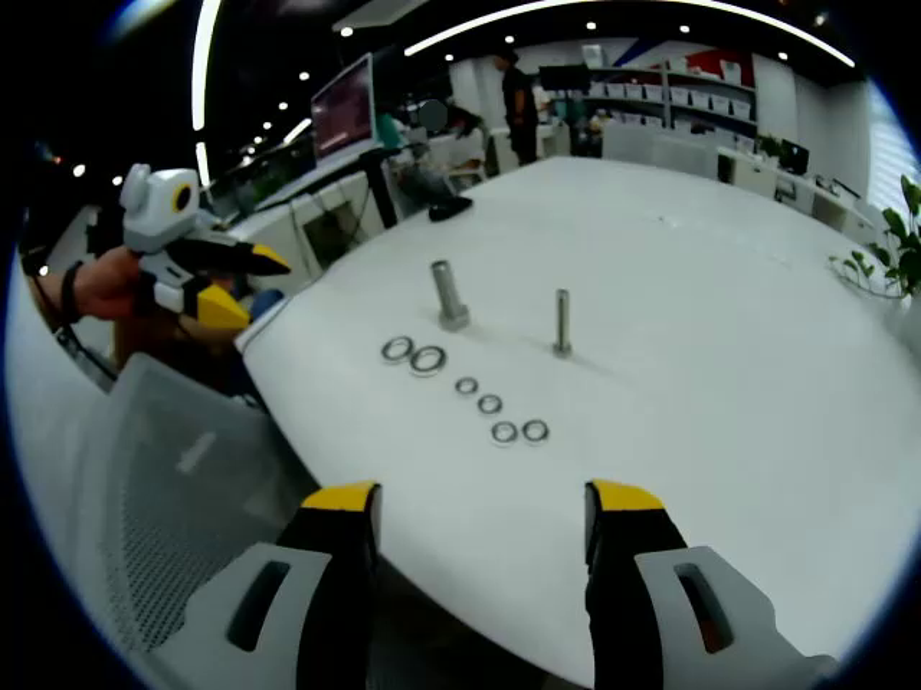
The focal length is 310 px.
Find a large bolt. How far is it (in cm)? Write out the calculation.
Location: (455, 315)
Edge pixels: (446, 262), (456, 329)
Apparent size = sqrt((456 - 446)**2 + (329 - 262)**2) = 68 px
Actual size ~ 6.6 cm
Depth = focal length * actual size / apparent size = 310 * 6.6 / 68 = 30.1 cm
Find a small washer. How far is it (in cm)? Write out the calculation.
Location: (423, 370)
Edge pixels: (411, 369), (445, 352)
Apparent size = sqrt((445 - 411)**2 + (369 - 352)**2) = 38 px
Actual size ~ 3.4 cm
Depth = focal length * actual size / apparent size = 310 * 3.4 / 38 = 27.7 cm
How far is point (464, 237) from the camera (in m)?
0.44
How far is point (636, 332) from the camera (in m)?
0.24
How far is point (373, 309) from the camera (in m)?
0.35
